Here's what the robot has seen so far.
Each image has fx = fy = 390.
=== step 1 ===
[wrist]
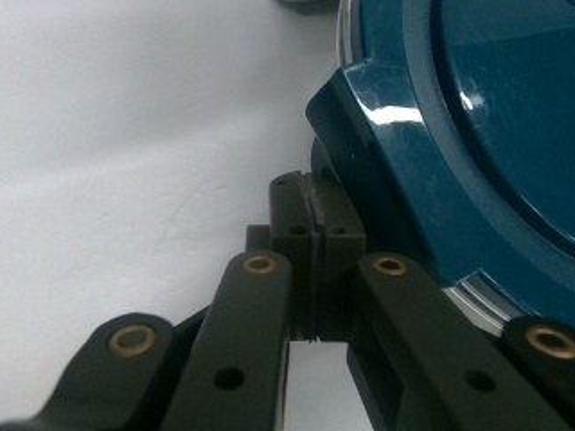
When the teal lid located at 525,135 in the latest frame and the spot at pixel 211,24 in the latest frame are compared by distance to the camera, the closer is the teal lid located at 525,135 in the latest frame.
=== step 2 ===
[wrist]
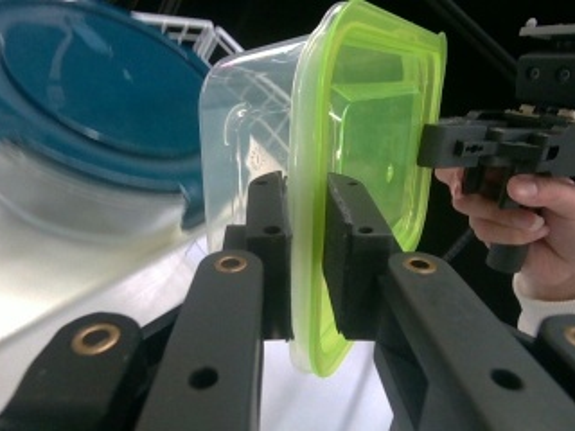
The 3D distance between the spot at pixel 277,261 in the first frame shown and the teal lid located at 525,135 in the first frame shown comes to 2.7 in.
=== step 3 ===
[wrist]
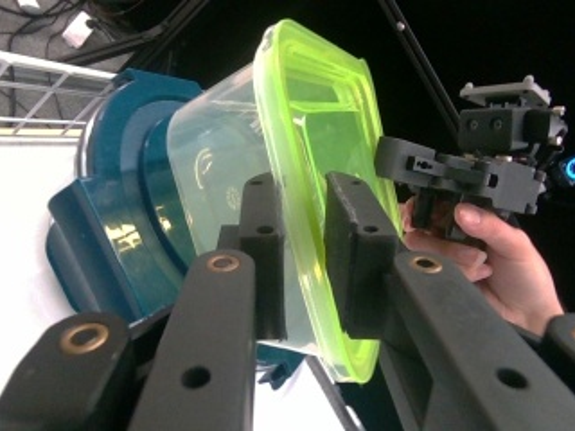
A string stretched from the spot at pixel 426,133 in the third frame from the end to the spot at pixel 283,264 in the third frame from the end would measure 1.8 in.
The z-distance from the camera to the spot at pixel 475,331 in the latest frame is 2.2 in.
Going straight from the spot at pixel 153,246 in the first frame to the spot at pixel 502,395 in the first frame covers 4.3 in.
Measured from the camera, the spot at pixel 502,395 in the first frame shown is 1.9 in away.
